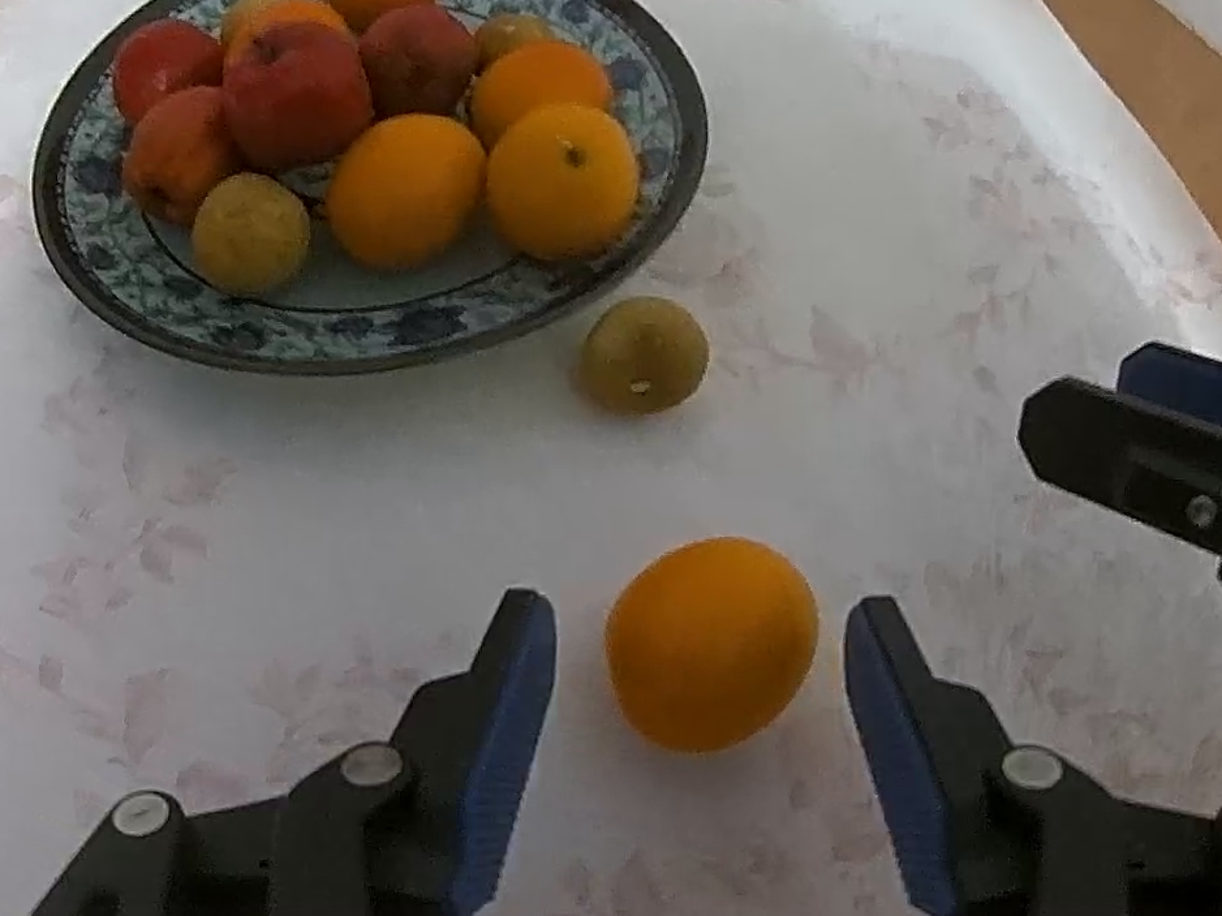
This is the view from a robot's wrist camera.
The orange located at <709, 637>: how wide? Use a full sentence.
The real-world width of the orange located at <709, 637> is close to 3.6 centimeters.
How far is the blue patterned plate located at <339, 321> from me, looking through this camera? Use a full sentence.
The distance from the camera to the blue patterned plate located at <339, 321> is 15.5 centimeters.
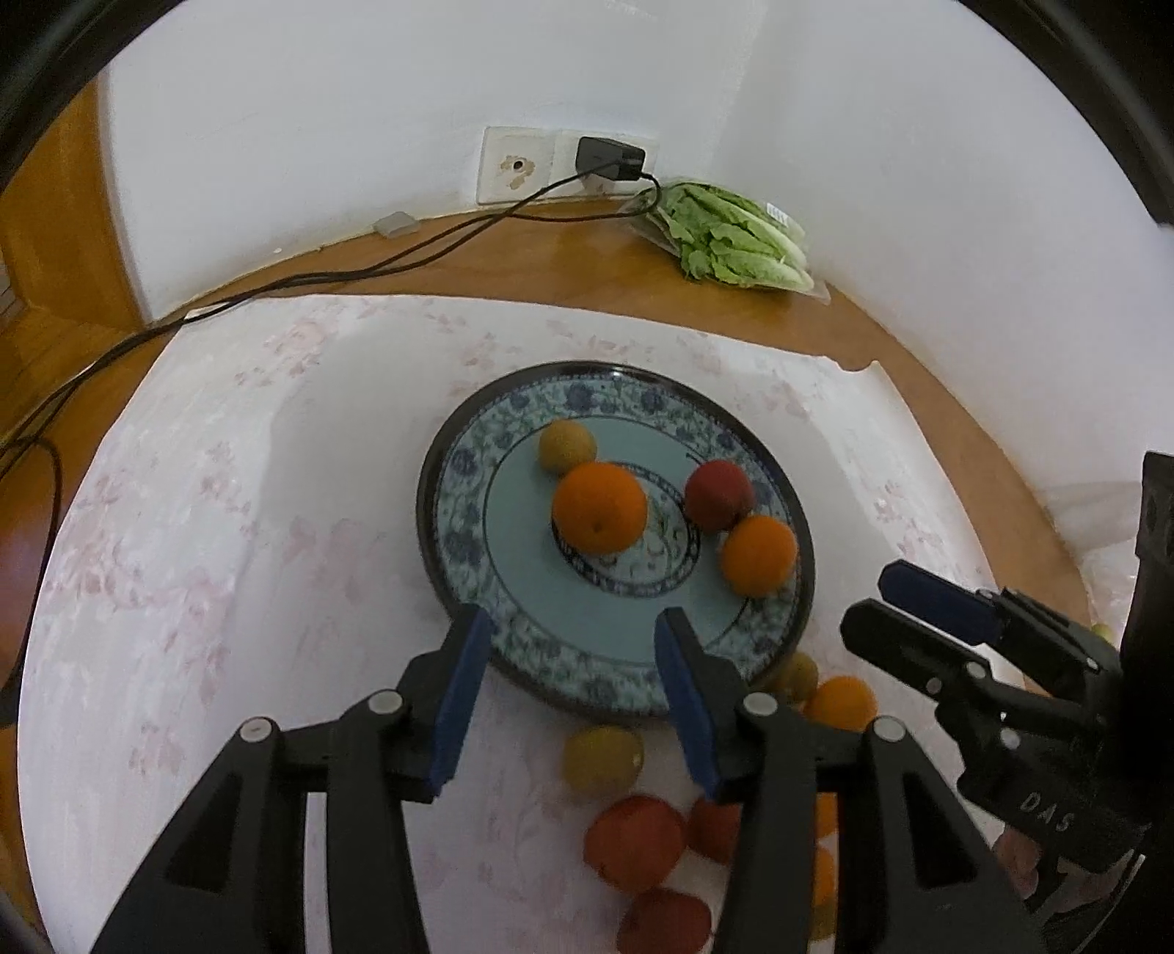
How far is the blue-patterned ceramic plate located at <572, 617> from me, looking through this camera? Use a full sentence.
The distance from the camera to the blue-patterned ceramic plate located at <572, 617> is 16.5 centimeters.
